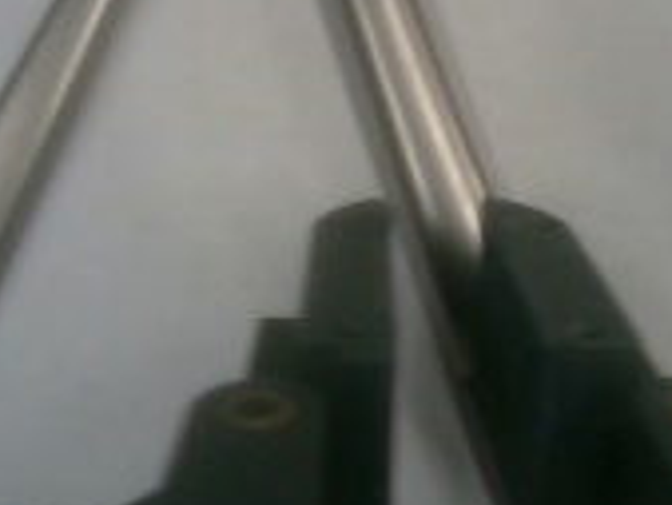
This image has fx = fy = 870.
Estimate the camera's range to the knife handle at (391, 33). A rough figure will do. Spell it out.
thirteen centimetres

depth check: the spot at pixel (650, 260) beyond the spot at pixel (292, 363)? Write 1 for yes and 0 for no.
1

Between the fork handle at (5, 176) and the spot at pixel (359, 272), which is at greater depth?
the fork handle at (5, 176)

